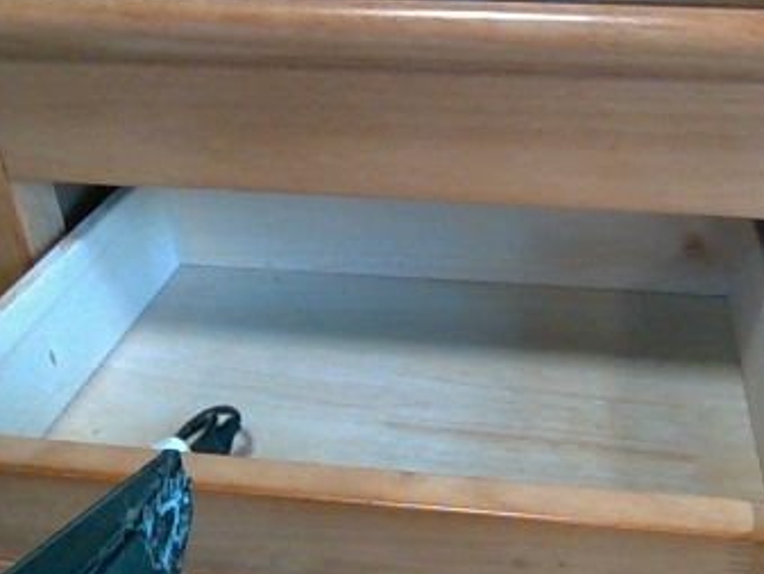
What is the distance that the fingertips are from the charger at (x=209, y=432)?
a) 212 mm
b) 321 mm
Answer: b
